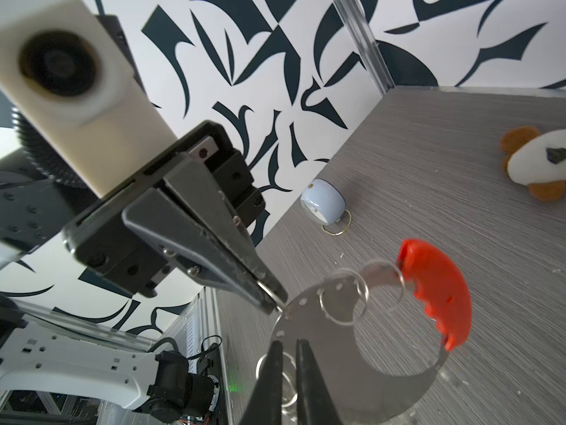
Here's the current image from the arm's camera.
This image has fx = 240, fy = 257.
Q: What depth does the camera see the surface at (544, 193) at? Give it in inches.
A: The surface at (544, 193) sits 11 inches from the camera.
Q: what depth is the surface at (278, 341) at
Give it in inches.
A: Looking through the camera, the surface at (278, 341) is about 4 inches away.
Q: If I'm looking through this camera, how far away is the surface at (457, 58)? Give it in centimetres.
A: The range from the camera to the surface at (457, 58) is 45 centimetres.
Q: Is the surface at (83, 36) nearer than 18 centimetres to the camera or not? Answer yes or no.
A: Yes.
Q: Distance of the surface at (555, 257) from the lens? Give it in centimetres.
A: The distance between the lens and the surface at (555, 257) is 25 centimetres.
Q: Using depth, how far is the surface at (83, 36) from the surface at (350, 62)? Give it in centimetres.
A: The 3D distance between the surface at (83, 36) and the surface at (350, 62) comes to 68 centimetres.
